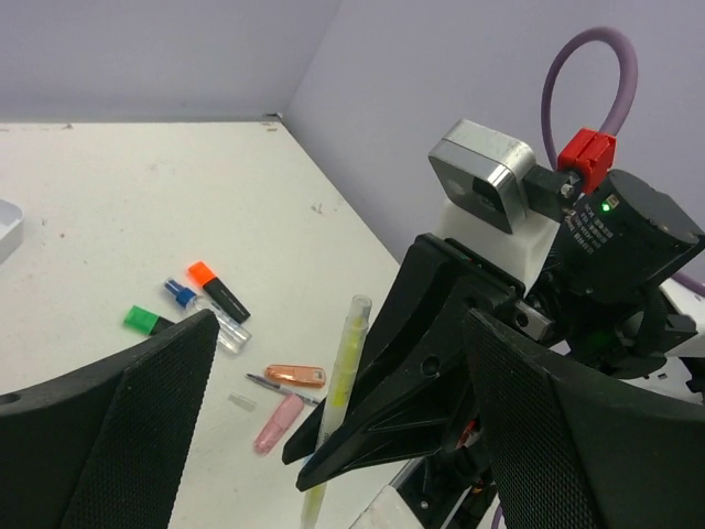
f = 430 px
**Question:** Give me the depth of the point at (466, 224).
Options: 5.9 cm | 3.1 cm | 11.0 cm | 20.8 cm
**Answer:** 20.8 cm

**Question:** Measure the straight-line distance from the point at (468, 479) to the point at (163, 374).
Options: 31.9 cm | 54.4 cm
**Answer:** 54.4 cm

**Question:** whether the point at (317, 380) is farther from the viewer than the point at (466, 431)
Options: No | Yes
**Answer:** Yes

**Question:** What's the distance from my viewpoint to the point at (229, 367)?
Options: 12.3 cm | 54.5 cm | 5.9 cm | 25.9 cm
**Answer:** 54.5 cm

